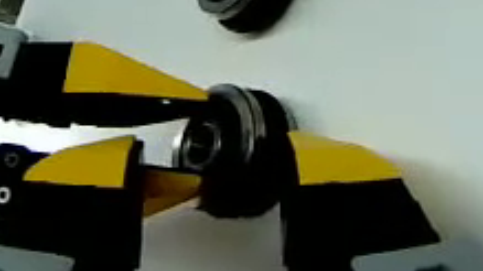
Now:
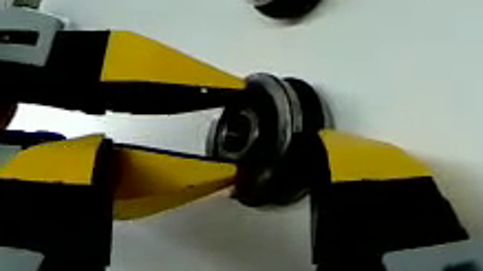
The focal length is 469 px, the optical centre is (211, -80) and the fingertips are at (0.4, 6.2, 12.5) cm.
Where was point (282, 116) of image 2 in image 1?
[245, 125]
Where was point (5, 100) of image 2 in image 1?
out of view
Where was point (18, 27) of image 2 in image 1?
out of view
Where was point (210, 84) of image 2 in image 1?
[173, 95]
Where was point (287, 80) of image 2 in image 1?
[250, 91]
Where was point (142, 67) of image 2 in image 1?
[104, 78]
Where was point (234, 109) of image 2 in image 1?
[198, 120]
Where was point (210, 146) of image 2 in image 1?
[176, 157]
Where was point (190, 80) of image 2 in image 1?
[153, 91]
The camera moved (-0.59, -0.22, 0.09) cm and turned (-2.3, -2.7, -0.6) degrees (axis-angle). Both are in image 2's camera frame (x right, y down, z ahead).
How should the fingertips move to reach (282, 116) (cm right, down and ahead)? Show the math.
In image 1: (245, 125)
Lens distortion: too large to triangulate
Depth ≈ 12.4 cm
Right of the camera ≈ 2.0 cm
Down from the camera ≈ 5.6 cm
Offset = (right, down, depth) − fingertips = (2.0, 5.6, 12.4) − (0.4, 6.2, 12.5) = (1.6, -0.6, -0.1) cm
Would the fingertips close on that exact spot? yes
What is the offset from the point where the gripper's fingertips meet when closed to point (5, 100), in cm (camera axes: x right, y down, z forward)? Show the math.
In image 1: out of view, so can't triangulate
Depth ≈ 16.0 cm
Right of the camera ≈ -8.0 cm
Down from the camera ≈ 7.0 cm
Offset = (right, down, depth) − fingertips = (-8.0, 7.0, 16.0) − (0.4, 6.2, 12.5) = (-8.4, 0.8, 3.5) cm
Would the fingertips close on that exact spot? no
